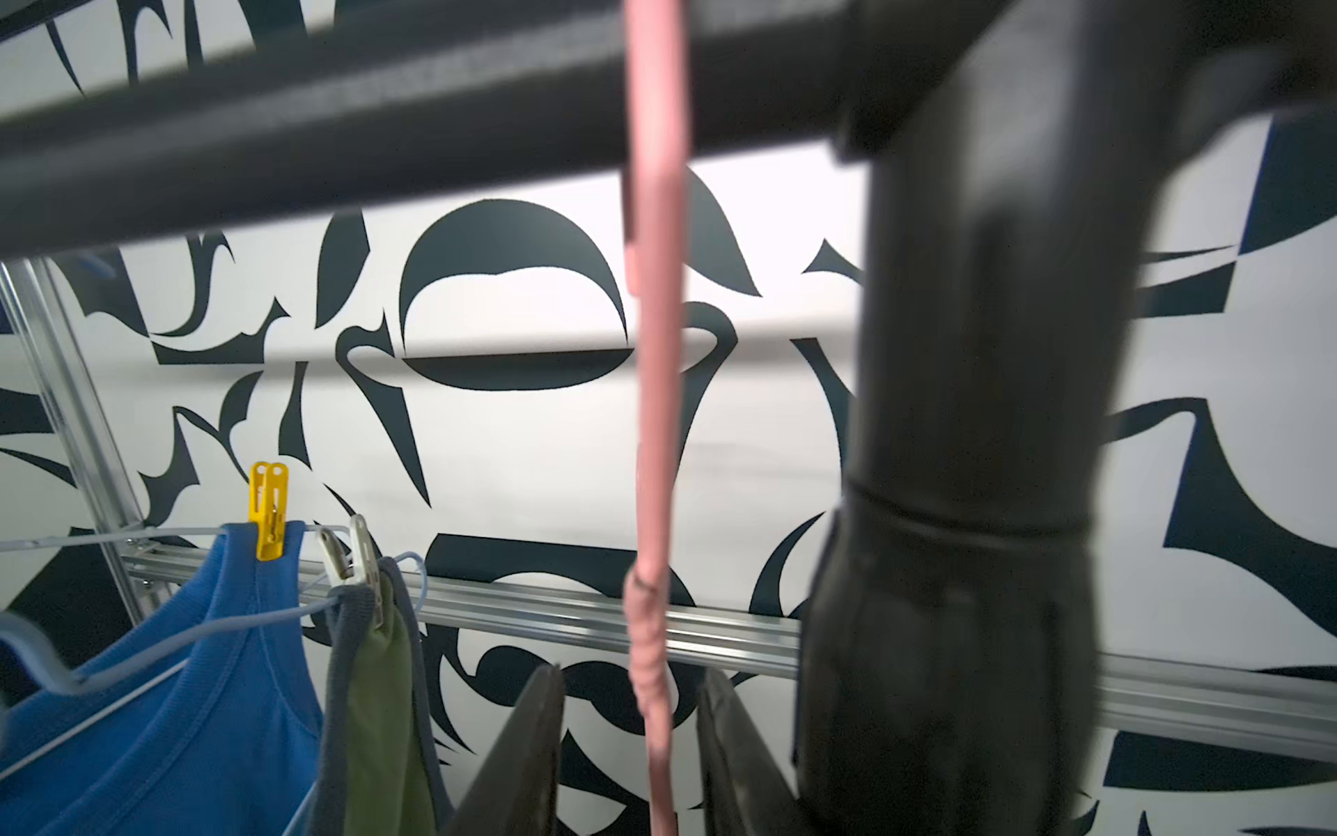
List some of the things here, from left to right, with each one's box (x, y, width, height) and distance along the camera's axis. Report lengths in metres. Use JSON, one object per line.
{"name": "blue tank top", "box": [0, 522, 322, 314], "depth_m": 0.276}
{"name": "yellow clothespin", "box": [248, 462, 40, 100], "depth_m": 0.293}

